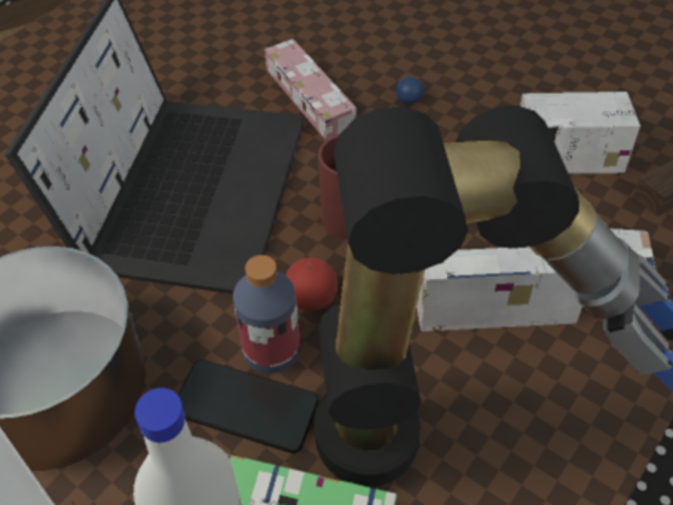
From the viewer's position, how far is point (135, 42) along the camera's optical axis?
42.53 inches

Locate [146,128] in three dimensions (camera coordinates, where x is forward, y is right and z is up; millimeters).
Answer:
(1111, -264, 171)

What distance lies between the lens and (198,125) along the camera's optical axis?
1.132 meters

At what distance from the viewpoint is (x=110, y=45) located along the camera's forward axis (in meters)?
1.019

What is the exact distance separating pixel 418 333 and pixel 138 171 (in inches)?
17.00

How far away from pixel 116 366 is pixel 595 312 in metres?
0.442

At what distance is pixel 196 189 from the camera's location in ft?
3.459

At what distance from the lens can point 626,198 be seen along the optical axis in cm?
105.2

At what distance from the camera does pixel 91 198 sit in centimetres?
98.4

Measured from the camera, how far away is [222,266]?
975 mm

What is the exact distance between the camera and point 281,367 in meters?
0.893

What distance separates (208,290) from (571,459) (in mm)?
429

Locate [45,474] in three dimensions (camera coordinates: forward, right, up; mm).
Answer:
(828, -293, -222)

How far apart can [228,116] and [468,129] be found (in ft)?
1.794

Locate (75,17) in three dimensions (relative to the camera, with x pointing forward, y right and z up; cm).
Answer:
(132.9, -44.1, 39.6)

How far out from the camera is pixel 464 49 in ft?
4.099
